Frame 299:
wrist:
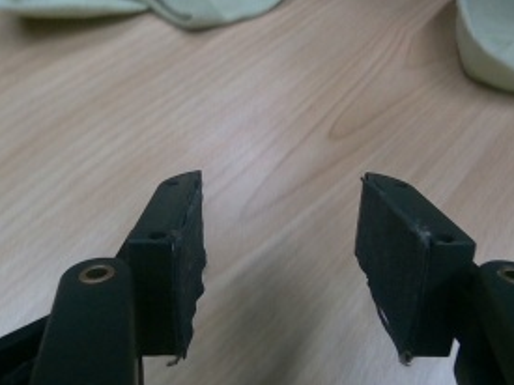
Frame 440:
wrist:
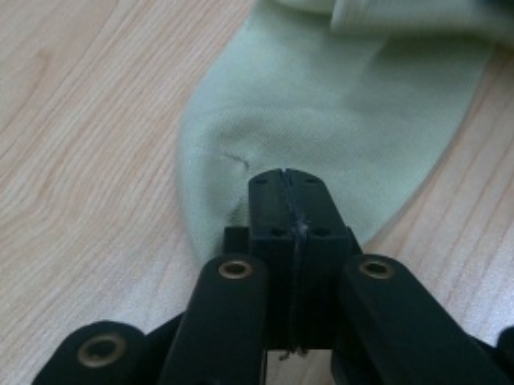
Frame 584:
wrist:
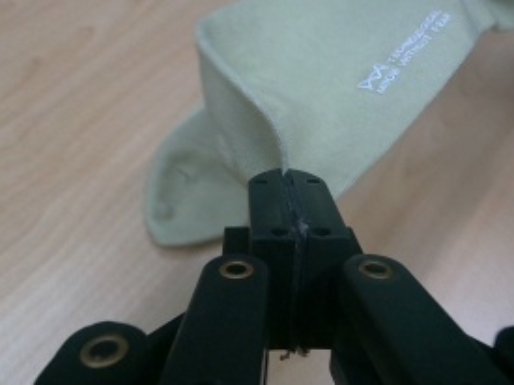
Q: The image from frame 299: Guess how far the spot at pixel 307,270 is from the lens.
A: roughly 0.13m
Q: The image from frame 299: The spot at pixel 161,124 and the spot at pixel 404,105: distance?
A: roughly 0.10m
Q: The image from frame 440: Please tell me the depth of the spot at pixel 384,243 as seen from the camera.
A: roughly 0.10m
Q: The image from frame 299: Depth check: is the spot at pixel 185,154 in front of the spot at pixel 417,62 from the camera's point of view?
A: yes
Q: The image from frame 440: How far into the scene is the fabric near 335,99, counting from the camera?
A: roughly 0.11m
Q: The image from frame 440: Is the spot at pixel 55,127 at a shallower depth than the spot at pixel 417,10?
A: no
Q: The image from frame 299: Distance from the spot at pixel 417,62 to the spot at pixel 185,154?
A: roughly 0.12m
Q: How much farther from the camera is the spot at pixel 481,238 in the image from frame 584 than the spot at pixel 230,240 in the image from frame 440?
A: 0.11m
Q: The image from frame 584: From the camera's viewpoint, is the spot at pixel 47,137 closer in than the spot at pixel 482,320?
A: no
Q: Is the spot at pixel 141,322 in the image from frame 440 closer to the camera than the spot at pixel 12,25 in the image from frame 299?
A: yes
